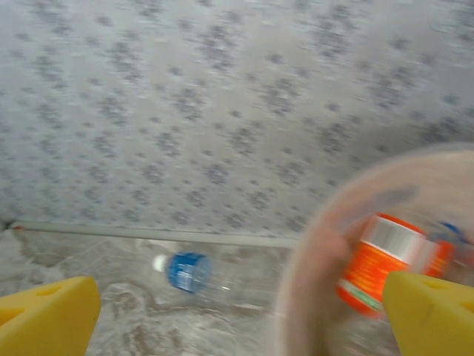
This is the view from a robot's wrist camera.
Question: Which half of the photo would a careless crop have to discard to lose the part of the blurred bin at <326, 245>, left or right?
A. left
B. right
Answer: B

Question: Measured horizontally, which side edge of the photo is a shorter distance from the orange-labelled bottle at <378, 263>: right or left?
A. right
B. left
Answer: A

